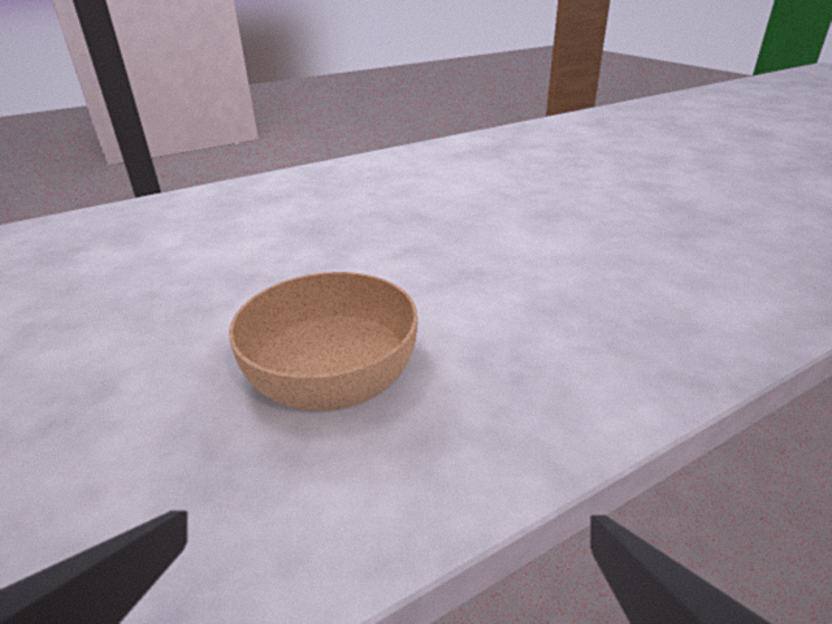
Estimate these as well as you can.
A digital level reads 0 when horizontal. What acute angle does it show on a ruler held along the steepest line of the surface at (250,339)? around 71°
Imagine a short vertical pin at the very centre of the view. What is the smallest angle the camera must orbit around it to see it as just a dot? around 56°
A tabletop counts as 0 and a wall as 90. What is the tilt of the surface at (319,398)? around 76°
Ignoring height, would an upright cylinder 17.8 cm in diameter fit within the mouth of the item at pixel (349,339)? no
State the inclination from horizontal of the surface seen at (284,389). around 83°
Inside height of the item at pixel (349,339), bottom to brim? around 3.1 cm
